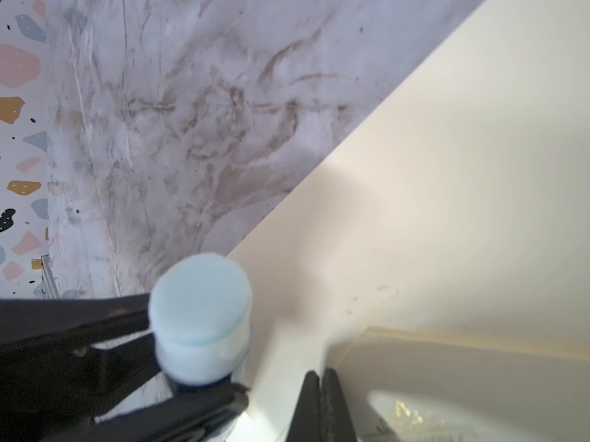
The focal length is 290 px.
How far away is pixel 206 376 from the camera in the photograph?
75 mm

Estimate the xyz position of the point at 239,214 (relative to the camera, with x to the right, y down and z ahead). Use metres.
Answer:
(-0.024, -0.003, 0.132)

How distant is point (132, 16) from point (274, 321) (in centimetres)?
21.8

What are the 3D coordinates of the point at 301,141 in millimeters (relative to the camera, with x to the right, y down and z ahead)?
(3, -26, 102)

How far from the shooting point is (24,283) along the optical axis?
60.3 centimetres

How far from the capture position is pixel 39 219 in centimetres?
58.0

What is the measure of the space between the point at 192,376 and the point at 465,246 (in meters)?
0.073

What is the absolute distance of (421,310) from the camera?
7.3 centimetres

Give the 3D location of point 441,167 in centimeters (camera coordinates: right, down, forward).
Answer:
(3.6, -1.3, 6.8)

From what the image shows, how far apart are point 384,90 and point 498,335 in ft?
0.213

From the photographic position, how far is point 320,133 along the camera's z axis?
3.78 inches

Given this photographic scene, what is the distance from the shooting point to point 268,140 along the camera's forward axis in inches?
4.53

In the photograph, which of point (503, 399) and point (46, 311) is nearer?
point (503, 399)

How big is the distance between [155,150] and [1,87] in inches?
19.38

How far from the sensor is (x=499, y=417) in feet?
0.200

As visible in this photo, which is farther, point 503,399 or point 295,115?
point 295,115

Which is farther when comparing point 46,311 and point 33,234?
point 33,234

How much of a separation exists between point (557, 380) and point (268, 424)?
4.12 inches

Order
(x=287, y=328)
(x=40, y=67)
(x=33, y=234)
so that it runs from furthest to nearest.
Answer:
(x=33, y=234)
(x=40, y=67)
(x=287, y=328)

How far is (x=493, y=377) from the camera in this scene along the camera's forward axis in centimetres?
6.2

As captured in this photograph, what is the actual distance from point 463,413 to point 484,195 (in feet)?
0.162

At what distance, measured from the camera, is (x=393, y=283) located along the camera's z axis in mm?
79

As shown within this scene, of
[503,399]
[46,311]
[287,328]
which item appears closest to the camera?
[503,399]
